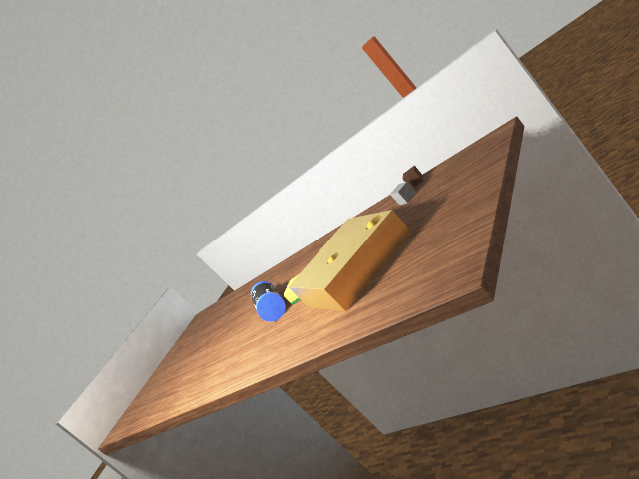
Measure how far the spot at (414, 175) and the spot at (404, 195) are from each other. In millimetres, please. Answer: 65
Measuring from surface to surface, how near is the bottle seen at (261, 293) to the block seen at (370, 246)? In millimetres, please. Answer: 80
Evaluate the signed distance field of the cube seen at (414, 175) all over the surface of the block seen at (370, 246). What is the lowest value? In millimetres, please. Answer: 150
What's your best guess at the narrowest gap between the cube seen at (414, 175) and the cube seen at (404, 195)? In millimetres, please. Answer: 18
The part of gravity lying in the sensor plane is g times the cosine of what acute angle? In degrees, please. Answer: 14
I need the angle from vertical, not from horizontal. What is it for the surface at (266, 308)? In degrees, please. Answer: 0
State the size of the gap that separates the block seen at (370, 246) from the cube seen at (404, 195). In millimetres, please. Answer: 99
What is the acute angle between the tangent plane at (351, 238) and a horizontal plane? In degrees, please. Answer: 0
